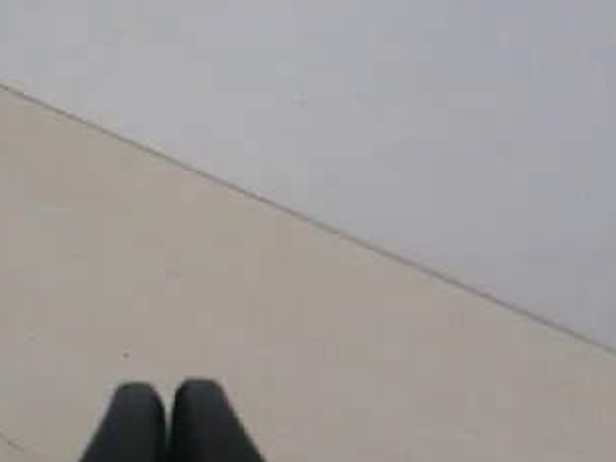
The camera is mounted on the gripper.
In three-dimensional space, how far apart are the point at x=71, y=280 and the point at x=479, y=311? ~31.8 cm.
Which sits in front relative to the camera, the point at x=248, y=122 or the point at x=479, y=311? The point at x=248, y=122.
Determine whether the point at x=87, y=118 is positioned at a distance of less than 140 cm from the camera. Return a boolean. True
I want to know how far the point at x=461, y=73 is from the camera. ~59.3 cm.
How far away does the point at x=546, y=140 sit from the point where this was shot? ~63.2 cm.
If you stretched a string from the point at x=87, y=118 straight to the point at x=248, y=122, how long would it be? ~11.3 cm.
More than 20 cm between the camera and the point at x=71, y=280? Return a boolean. True
